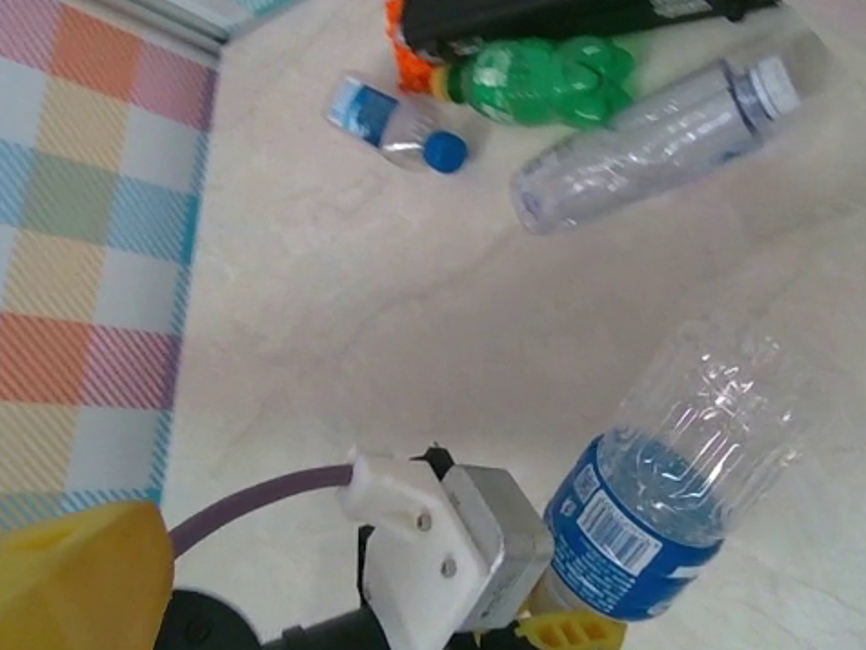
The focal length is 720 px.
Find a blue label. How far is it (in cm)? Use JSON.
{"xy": [621, 568], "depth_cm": 26.5}
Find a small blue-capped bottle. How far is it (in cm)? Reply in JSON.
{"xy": [392, 122], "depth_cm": 55.0}
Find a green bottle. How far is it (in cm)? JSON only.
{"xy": [521, 81], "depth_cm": 47.3}
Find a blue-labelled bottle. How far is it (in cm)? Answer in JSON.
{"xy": [703, 437], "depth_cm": 27.4}
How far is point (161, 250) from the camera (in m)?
0.846
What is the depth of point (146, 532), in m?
0.088
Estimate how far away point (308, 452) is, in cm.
61.7
